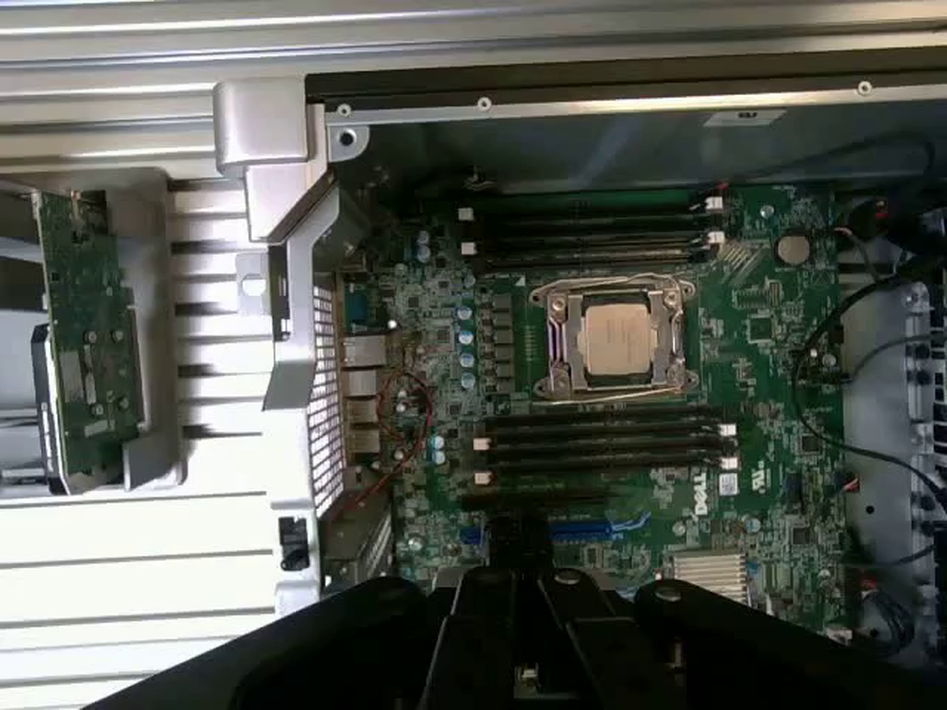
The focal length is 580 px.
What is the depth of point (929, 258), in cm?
32.4
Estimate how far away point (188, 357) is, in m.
0.376
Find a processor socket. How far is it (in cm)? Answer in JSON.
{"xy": [616, 329], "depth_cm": 35.2}
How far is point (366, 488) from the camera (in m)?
0.348
